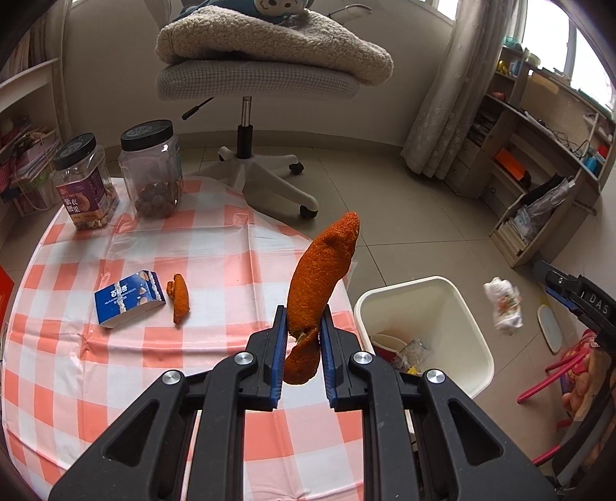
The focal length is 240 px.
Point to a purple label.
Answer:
(84,184)

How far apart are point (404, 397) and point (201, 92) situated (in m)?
0.484

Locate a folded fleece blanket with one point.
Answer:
(269, 41)

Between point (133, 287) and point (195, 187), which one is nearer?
point (133, 287)

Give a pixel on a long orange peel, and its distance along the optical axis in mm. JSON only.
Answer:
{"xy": [322, 278], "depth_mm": 110}

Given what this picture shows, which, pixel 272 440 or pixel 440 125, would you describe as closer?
pixel 272 440

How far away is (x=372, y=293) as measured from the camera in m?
0.339

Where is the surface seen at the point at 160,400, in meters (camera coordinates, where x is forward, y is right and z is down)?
(0.052, -0.043, 0.044)

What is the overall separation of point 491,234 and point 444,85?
0.858 metres

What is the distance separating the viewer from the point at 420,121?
1061 millimetres

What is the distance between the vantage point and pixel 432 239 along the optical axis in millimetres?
902

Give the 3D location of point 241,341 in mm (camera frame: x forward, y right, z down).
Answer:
(263, -73, 102)

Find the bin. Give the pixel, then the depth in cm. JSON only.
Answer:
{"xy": [468, 320], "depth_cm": 33.4}

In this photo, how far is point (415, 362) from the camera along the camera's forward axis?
419mm

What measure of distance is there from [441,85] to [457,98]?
114 mm

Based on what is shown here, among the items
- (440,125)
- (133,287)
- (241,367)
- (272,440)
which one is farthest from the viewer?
(440,125)

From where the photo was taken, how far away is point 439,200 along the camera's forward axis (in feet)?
3.777

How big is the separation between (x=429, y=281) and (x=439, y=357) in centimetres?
17.5

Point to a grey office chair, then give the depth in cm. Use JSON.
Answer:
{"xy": [255, 78], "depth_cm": 34.0}

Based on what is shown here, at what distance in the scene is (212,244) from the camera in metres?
0.351

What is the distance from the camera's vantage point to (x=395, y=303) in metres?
0.380

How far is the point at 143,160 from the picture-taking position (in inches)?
11.14

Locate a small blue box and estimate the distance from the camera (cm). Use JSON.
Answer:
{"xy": [129, 304], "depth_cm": 24.3}
